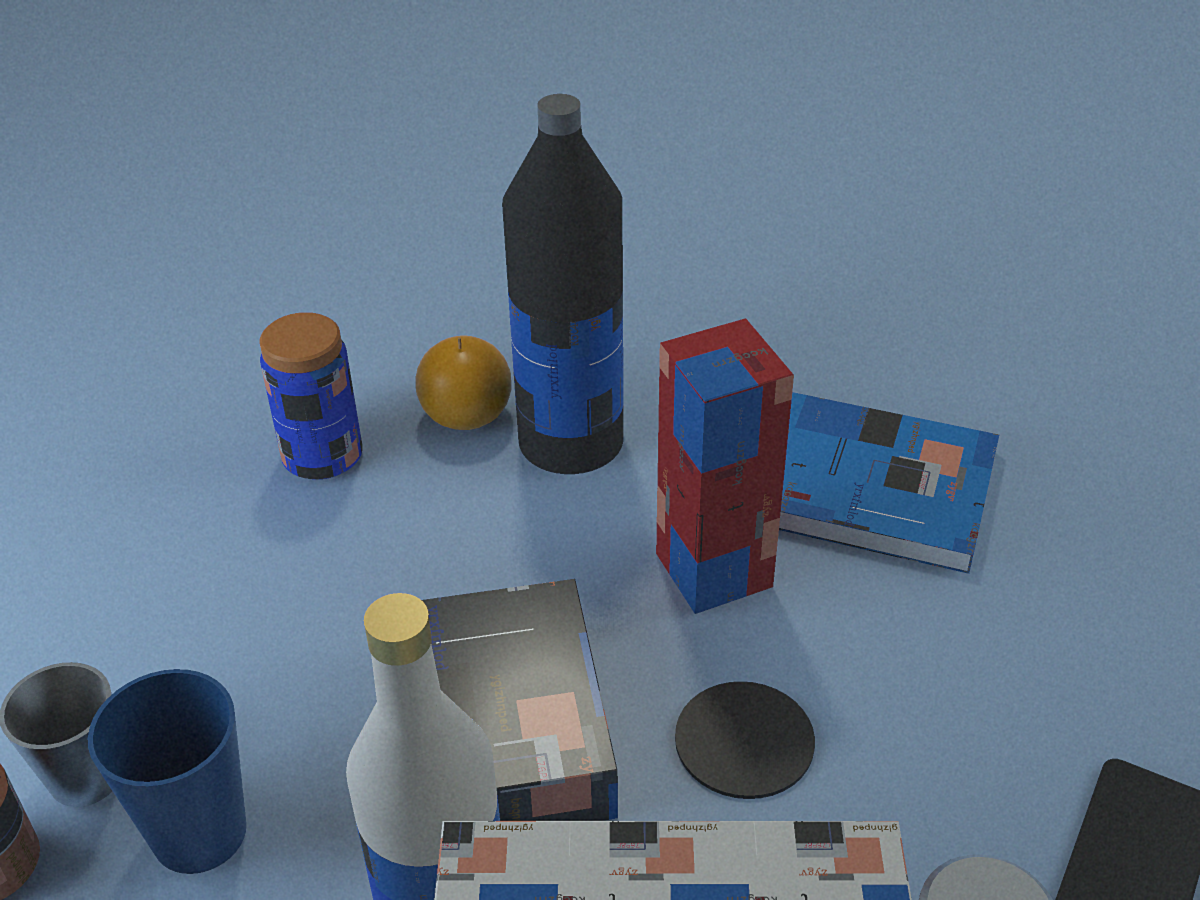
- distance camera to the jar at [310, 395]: 1.12 metres
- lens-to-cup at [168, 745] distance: 0.93 metres
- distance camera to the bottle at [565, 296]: 1.07 metres
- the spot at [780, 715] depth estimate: 1.00 metres
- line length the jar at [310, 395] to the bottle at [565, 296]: 0.22 metres
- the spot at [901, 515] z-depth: 1.12 metres
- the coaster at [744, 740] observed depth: 0.99 metres
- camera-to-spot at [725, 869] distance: 0.58 metres
